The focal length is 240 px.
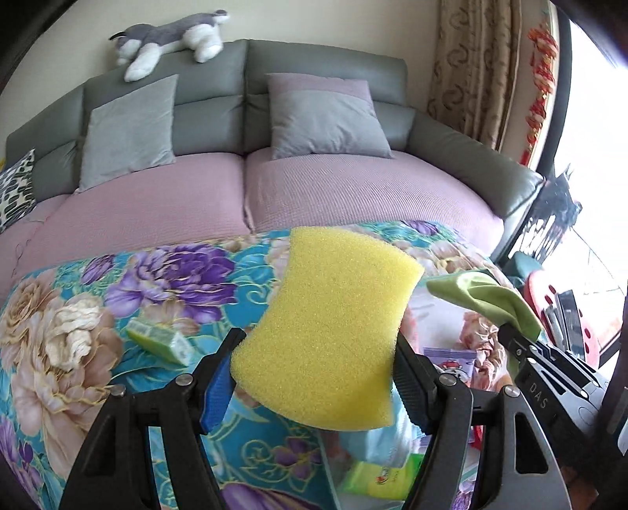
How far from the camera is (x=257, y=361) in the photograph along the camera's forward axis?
9.2 centimetres

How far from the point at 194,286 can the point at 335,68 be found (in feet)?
3.34

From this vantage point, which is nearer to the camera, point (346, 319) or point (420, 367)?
point (420, 367)

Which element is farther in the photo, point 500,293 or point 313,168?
point 313,168

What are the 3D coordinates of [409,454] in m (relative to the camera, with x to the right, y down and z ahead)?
(0.065, 0.124, 0.118)

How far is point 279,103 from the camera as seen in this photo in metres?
0.64

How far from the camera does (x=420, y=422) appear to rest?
2.54 inches

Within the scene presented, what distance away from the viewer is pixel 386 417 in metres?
0.09

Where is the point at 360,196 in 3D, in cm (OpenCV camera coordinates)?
(10.5, -16.1, 50.3)

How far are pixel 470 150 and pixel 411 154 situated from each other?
11.00 inches

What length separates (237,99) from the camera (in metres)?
0.72

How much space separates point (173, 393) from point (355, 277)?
0.09 m

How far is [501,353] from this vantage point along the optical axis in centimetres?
20.0

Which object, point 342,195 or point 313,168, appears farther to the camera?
point 313,168

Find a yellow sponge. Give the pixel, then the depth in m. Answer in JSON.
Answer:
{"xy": [329, 334], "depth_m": 0.100}

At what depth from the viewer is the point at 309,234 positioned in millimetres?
129

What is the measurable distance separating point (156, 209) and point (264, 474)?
0.49 metres

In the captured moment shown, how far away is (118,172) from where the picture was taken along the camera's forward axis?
1.728ft
